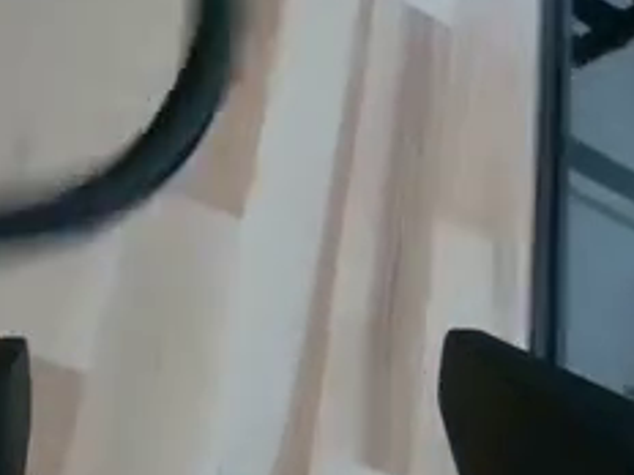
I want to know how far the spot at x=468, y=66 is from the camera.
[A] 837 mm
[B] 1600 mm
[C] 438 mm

[C] 438 mm

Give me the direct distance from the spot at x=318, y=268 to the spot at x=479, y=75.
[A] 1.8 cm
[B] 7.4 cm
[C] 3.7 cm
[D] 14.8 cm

[D] 14.8 cm

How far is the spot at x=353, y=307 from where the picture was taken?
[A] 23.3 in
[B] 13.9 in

[B] 13.9 in

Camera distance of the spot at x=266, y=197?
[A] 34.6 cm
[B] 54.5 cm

[A] 34.6 cm

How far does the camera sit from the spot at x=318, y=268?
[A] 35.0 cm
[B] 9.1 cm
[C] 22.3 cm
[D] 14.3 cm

[A] 35.0 cm

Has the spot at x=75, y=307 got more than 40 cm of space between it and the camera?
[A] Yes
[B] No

[B] No

